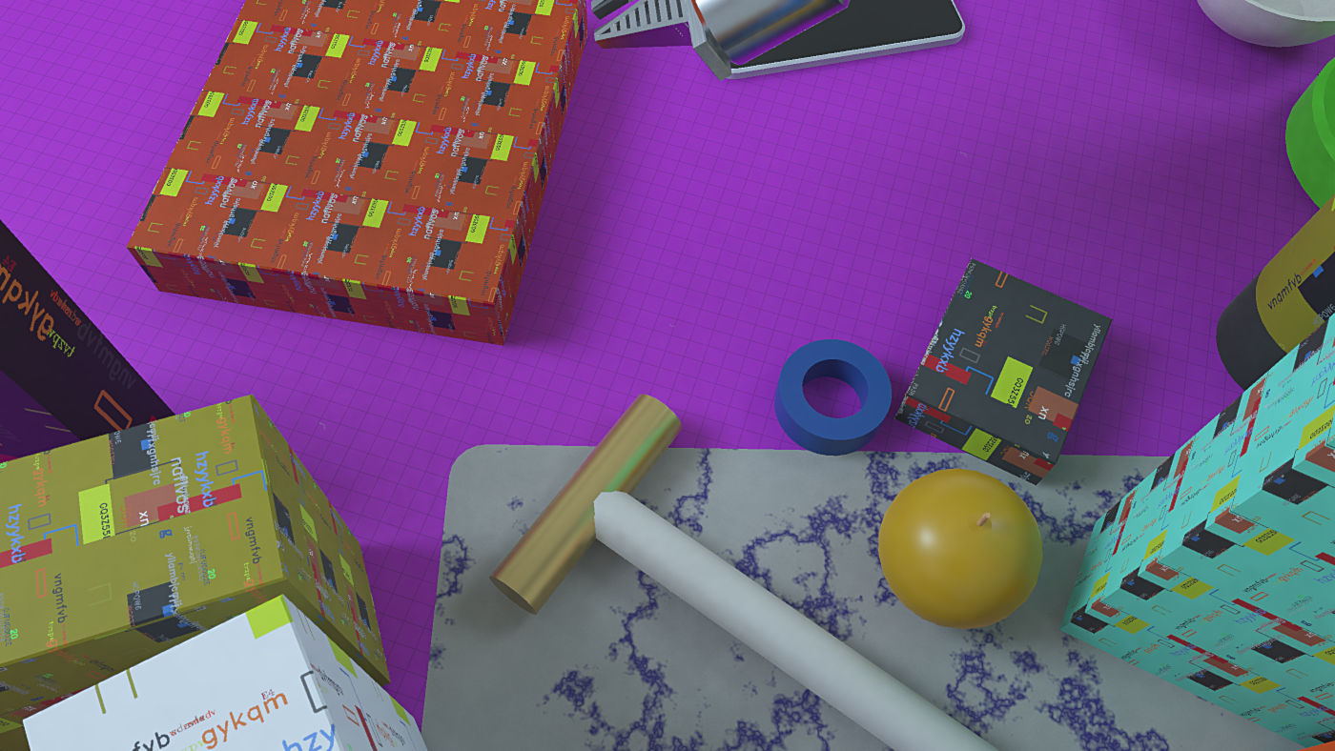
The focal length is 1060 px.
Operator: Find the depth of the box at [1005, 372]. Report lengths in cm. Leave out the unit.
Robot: 50.5
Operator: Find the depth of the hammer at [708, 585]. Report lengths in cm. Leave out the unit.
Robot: 45.8
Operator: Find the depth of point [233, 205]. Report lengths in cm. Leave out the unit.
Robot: 52.3
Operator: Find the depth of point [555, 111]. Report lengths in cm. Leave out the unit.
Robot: 57.5
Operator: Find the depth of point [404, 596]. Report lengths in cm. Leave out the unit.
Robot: 47.8
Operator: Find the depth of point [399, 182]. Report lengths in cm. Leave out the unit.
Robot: 53.2
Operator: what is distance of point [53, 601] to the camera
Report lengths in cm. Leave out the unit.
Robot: 31.5
